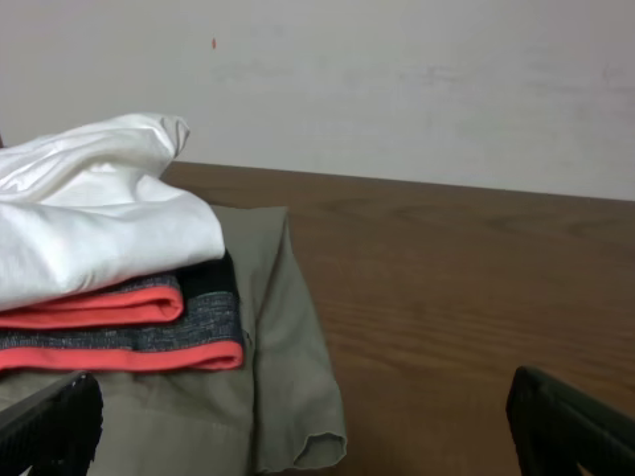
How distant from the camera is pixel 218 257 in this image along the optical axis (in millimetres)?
269

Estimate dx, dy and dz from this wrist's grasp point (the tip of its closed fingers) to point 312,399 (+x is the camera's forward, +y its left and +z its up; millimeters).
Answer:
(182, -2, -71)

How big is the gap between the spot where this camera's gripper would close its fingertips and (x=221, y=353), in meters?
0.153

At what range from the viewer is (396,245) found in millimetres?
468

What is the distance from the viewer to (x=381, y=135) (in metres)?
0.588

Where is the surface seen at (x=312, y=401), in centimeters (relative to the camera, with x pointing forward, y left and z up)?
(27.6, 0.3, -10.5)

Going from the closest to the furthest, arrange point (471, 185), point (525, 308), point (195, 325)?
point (195, 325)
point (525, 308)
point (471, 185)

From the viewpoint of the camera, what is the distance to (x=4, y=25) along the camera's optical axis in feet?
1.840

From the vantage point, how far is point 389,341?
1.129 ft

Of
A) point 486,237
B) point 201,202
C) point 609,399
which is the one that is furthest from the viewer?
point 486,237

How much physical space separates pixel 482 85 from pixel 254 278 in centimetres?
40.4

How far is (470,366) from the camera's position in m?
0.328

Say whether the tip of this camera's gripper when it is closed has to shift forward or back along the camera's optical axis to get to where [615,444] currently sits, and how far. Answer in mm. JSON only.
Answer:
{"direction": "back", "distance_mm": 29}

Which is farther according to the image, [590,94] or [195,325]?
[590,94]

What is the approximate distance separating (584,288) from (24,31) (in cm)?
74.8

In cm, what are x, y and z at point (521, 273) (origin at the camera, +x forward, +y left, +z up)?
(43.9, -20.4, -3.5)

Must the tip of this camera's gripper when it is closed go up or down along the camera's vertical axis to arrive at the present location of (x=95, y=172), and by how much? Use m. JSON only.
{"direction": "up", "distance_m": 0.081}

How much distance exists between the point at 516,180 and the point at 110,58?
581 millimetres

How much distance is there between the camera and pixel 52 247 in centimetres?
20.8

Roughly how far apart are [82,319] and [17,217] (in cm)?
6.1

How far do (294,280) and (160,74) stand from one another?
375 mm

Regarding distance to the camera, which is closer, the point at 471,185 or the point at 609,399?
the point at 609,399

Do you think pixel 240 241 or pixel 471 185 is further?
pixel 471 185

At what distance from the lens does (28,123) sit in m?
0.630

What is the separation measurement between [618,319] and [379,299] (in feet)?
0.689

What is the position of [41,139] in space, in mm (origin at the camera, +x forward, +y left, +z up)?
(327, 218, 78)

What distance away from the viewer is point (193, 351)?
0.777 feet
